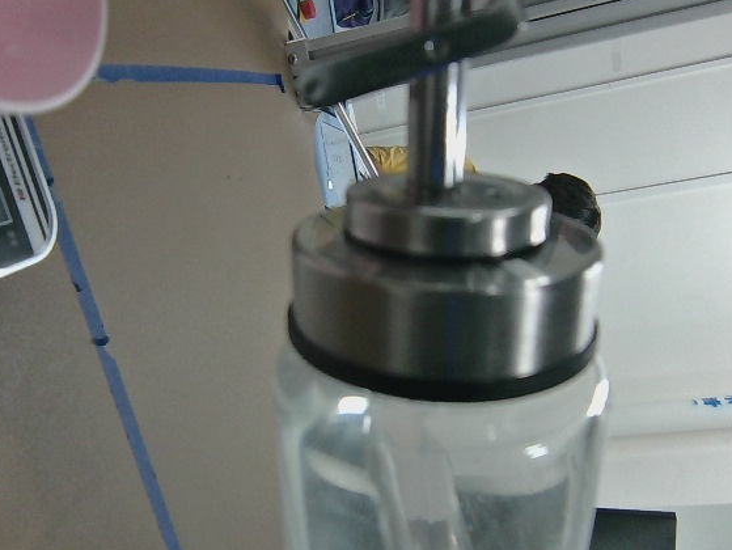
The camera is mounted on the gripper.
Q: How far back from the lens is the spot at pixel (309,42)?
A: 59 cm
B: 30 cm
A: A
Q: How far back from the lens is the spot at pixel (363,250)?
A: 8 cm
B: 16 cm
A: B
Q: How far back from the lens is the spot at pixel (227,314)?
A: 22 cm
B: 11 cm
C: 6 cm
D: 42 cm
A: D
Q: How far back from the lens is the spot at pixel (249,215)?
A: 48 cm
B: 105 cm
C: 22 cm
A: A
